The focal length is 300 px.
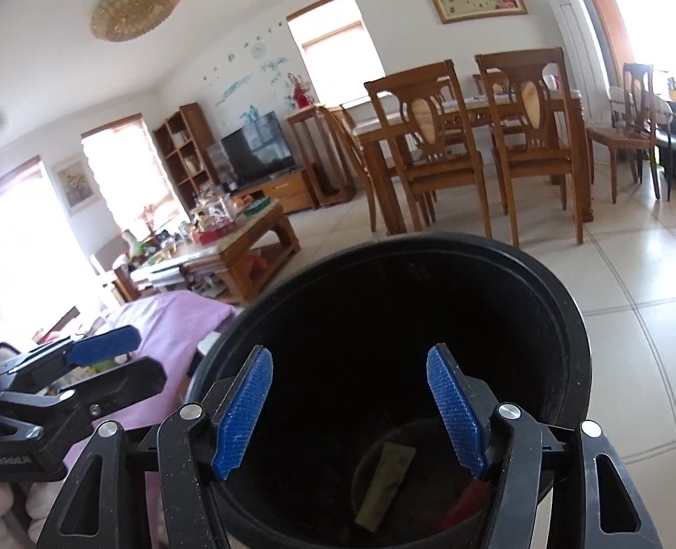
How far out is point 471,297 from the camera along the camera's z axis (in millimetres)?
258

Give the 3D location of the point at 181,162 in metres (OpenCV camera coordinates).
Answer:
(-2.305, -1.650, 3.805)

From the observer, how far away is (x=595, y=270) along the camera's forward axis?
3.499 ft

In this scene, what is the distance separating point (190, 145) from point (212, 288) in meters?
2.700

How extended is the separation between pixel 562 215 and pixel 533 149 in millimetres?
621

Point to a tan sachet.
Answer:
(385, 485)

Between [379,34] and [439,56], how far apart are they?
67.9cm

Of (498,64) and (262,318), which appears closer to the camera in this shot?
(262,318)

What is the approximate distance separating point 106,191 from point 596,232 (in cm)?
489.2

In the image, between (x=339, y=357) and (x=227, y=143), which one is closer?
(x=339, y=357)

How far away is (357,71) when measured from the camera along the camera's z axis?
2.811 m

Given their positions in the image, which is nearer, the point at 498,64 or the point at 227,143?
the point at 498,64

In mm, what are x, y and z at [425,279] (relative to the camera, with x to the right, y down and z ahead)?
(84, 5, 286)

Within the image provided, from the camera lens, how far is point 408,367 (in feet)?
1.063

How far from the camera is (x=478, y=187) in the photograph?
4.421 ft

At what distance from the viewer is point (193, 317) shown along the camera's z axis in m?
0.348

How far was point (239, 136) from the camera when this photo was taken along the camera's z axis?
3.344 meters

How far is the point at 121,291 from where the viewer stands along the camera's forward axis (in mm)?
2583
